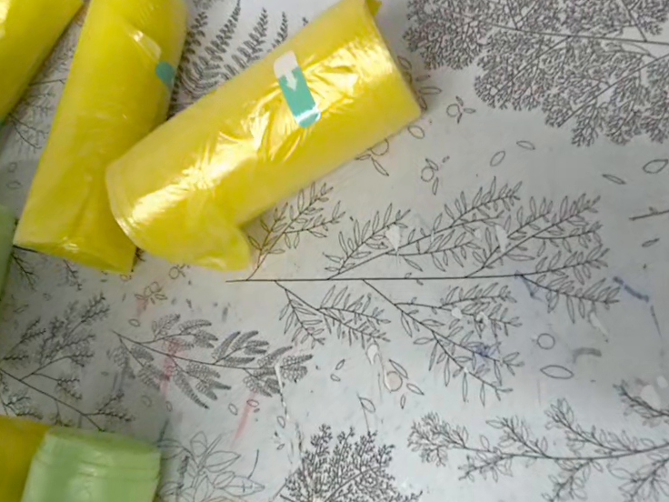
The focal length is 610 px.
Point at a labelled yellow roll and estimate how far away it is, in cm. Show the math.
Location: (320, 99)
Edges: (138, 246), (391, 53)
Size in the image = √((391 − 138)² + (246 − 53)²) = 318 px
Real size ≈ 12.7 cm
Distance from the camera = focal length × real size / size in the image = 610 × 12.7 / 318 = 24.4 cm
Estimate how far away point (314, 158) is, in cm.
24.8
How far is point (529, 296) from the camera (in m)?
0.237
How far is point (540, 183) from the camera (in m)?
0.245
